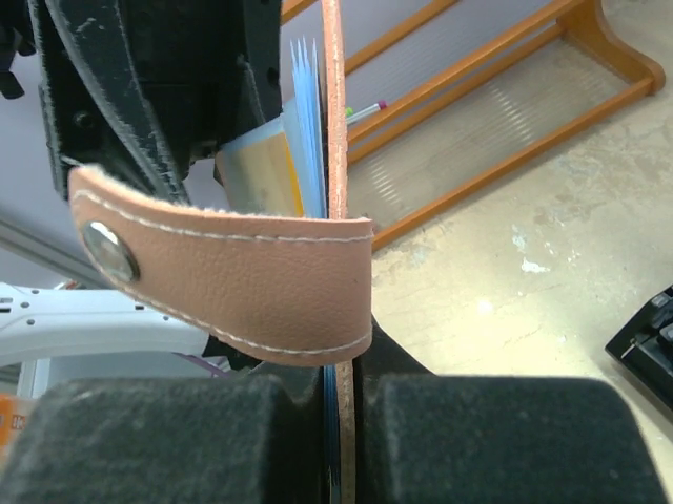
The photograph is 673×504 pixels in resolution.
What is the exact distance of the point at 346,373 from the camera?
8.1 centimetres

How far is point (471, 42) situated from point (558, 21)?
0.15 metres

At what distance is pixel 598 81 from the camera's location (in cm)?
52.9

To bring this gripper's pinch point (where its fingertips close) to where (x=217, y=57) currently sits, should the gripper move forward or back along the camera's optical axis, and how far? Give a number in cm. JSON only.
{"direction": "forward", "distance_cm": 3.2}

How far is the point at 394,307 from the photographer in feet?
1.70

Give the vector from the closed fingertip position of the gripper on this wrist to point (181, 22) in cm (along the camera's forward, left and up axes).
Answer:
(1.5, 6.4, 11.1)

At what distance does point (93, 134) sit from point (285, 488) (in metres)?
0.17

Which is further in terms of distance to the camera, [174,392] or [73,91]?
[73,91]

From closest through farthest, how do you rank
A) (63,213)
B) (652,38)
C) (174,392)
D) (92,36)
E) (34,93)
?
(174,392), (92,36), (34,93), (652,38), (63,213)

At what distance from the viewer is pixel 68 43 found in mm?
128

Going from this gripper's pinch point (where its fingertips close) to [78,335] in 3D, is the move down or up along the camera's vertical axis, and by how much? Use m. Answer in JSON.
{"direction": "down", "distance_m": 0.055}

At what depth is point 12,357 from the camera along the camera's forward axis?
34.9 centimetres

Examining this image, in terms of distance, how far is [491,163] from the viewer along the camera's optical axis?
551mm

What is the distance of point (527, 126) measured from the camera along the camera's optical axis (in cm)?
55.1

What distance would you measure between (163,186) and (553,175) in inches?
19.16

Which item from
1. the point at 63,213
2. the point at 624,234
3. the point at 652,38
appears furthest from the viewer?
the point at 63,213

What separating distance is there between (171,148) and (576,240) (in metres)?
0.43

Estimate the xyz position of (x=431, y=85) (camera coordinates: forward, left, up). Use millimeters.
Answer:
(441, -95, 185)

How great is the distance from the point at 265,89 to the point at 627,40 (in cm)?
59.5

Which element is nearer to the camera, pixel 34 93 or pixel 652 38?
pixel 34 93

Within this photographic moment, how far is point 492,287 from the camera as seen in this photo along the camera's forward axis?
0.47 meters

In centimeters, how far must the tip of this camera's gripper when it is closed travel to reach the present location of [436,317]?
35.8

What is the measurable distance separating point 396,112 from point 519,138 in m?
0.20

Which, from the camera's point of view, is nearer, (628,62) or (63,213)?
(628,62)

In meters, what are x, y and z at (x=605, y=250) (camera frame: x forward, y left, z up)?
(0.435, -0.278, 0.008)

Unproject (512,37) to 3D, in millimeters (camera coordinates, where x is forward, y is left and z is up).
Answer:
(423, -175, 229)

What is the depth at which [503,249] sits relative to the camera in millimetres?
488
